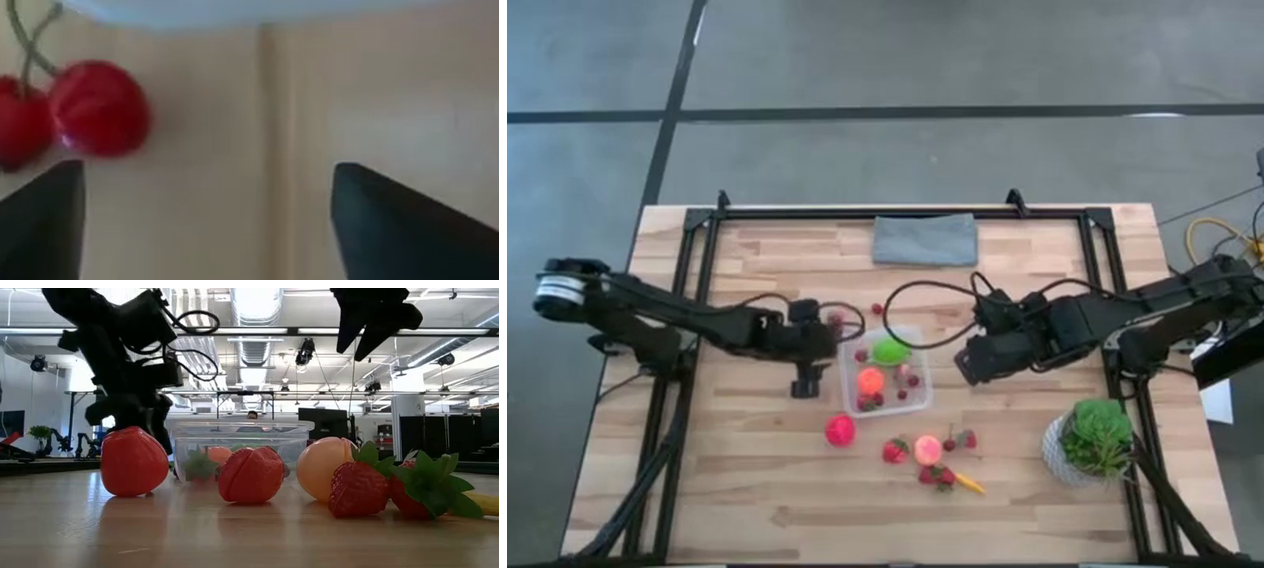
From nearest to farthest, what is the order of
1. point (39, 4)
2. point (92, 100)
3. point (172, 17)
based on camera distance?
point (172, 17) < point (92, 100) < point (39, 4)

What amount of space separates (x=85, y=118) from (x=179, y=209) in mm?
32

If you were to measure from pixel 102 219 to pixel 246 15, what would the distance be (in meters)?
0.083

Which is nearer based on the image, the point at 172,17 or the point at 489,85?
the point at 172,17

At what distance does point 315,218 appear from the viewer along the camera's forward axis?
141mm

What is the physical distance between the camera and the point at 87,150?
131mm

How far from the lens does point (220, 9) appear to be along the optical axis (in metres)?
0.077

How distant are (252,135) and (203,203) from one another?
0.78 inches

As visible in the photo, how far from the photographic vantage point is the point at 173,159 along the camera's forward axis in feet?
0.471

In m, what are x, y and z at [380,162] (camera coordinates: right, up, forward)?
(0.029, -0.005, 0.141)

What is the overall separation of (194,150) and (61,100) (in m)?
0.034

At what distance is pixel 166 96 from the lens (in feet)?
0.475

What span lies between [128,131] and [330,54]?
0.166ft

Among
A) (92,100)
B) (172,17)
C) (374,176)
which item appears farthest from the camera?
(92,100)

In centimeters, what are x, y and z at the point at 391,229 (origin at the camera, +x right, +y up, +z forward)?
(1.9, -1.2, 9.0)

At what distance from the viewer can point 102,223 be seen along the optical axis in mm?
144

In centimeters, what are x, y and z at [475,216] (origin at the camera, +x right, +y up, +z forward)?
(4.8, -1.6, 13.9)

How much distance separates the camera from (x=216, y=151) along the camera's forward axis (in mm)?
143

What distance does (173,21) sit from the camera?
78mm

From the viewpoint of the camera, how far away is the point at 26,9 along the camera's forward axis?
148 mm

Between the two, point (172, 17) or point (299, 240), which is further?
point (299, 240)

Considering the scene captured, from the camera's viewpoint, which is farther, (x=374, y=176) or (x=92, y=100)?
(x=92, y=100)
